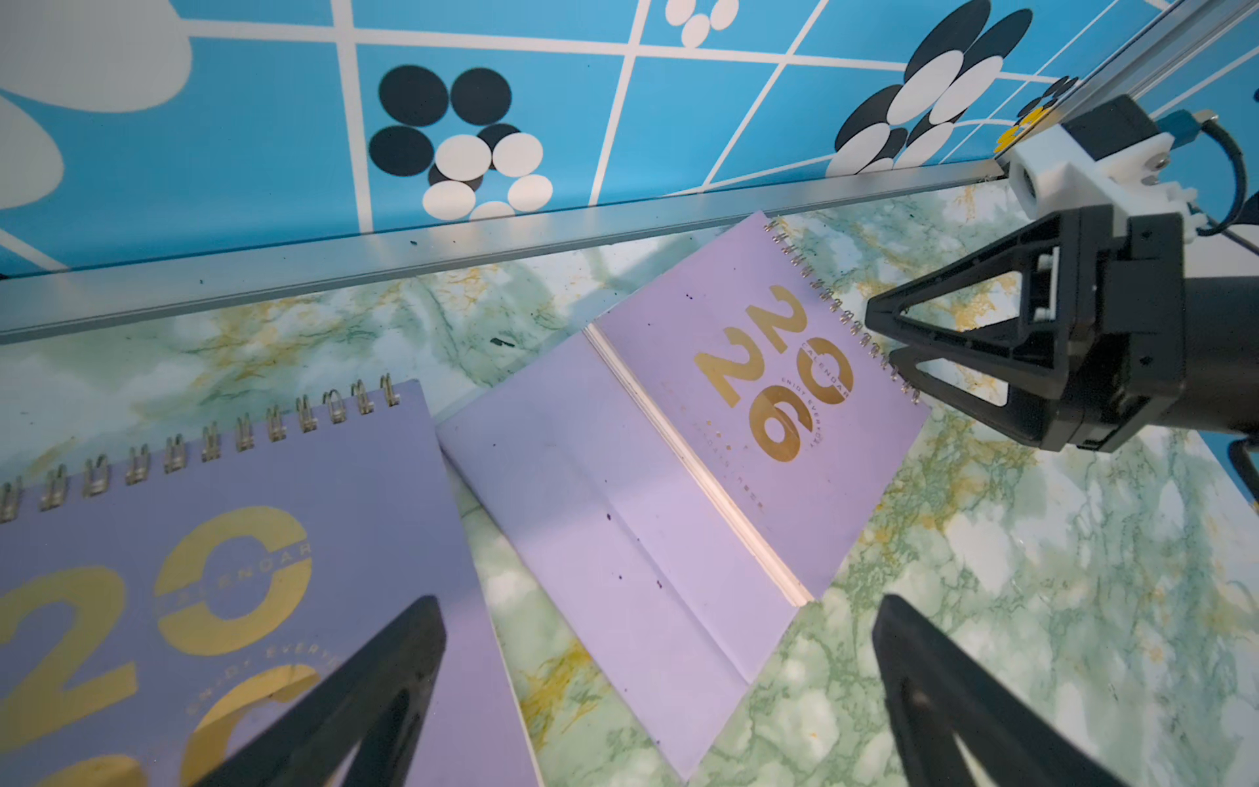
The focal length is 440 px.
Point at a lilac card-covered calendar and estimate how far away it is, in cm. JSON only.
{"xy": [679, 463], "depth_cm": 20.2}
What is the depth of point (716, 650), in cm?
17.7
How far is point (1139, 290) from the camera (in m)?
0.152
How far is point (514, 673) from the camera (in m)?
0.151
